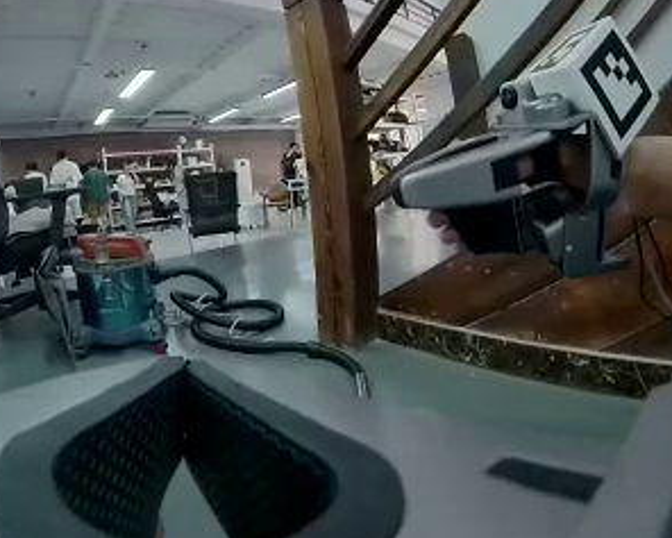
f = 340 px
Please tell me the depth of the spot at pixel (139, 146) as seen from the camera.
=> 517 cm.
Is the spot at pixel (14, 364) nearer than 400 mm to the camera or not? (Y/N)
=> N.
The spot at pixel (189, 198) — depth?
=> 301 cm.
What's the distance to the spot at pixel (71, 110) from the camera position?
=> 407 cm.
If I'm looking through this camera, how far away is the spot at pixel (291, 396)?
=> 93 cm.
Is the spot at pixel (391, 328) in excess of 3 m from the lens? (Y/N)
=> N.
